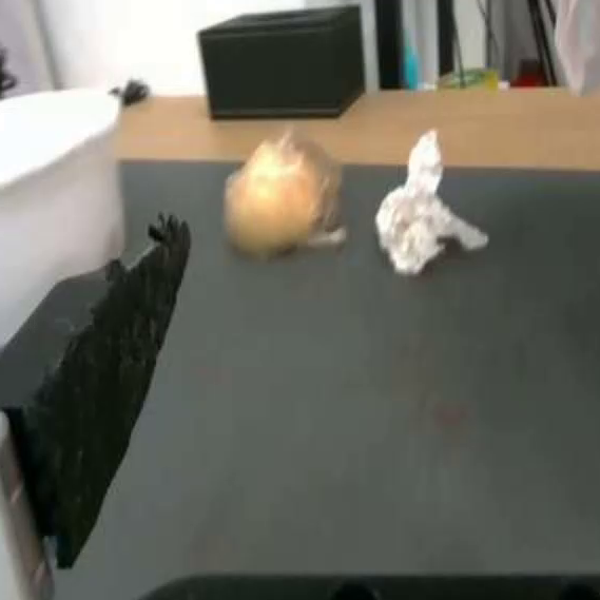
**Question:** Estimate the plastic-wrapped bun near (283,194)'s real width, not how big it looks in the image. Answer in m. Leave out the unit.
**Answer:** 0.089

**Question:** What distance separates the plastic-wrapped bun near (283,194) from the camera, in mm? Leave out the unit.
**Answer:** 388

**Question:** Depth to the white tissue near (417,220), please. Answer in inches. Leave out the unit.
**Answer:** 14.7

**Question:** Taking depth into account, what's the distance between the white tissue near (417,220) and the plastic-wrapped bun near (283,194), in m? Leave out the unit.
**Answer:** 0.101

